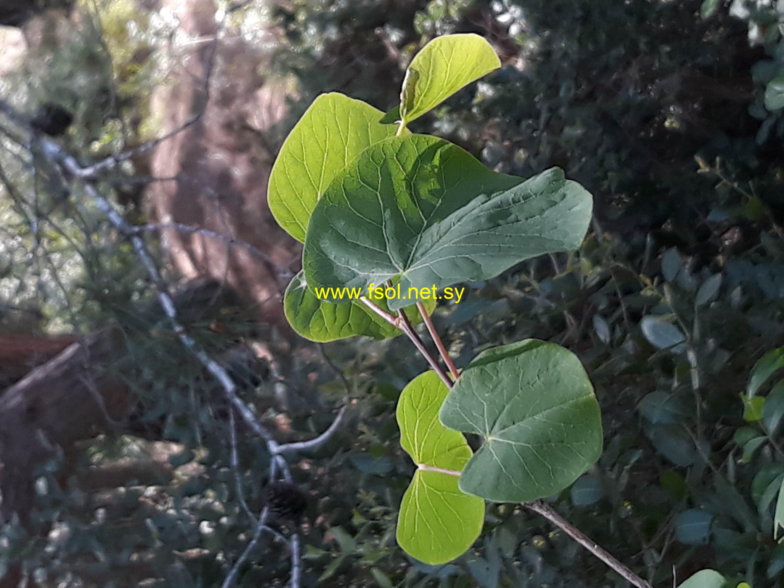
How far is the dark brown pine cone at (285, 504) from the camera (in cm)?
68.5
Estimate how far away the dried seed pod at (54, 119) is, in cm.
97.9
